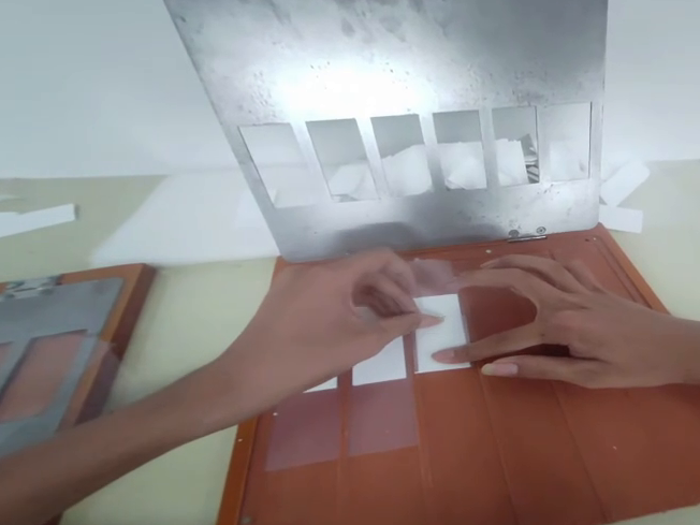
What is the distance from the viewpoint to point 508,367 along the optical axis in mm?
187

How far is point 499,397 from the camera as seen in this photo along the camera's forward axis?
0.651 ft

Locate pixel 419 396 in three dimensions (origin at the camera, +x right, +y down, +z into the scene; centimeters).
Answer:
(4.3, 11.6, 21.7)

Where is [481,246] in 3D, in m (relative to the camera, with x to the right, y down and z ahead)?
(0.115, -0.020, 0.292)

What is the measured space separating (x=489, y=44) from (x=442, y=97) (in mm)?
55

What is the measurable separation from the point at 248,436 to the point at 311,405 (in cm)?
3.8

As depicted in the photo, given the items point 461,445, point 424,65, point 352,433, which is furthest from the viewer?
point 424,65

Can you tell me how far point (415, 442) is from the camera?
0.650 ft

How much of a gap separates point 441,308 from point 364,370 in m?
0.079

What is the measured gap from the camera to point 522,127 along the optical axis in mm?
293

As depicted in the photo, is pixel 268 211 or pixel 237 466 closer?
pixel 237 466

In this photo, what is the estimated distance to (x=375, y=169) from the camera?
11.09 inches

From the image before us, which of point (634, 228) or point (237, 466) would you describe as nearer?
point (237, 466)

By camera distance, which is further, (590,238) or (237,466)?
(590,238)

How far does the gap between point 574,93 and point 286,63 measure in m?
0.207

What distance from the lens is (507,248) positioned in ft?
0.928

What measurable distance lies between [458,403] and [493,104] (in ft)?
0.935

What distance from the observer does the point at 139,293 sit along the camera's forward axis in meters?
0.363

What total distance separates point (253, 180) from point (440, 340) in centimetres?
21.3

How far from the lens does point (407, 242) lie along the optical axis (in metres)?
0.306

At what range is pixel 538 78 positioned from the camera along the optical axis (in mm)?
225

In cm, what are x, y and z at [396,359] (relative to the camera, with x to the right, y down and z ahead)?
(3.1, 9.1, 24.0)

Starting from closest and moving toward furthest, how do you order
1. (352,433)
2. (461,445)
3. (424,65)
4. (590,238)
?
1. (461,445)
2. (352,433)
3. (424,65)
4. (590,238)
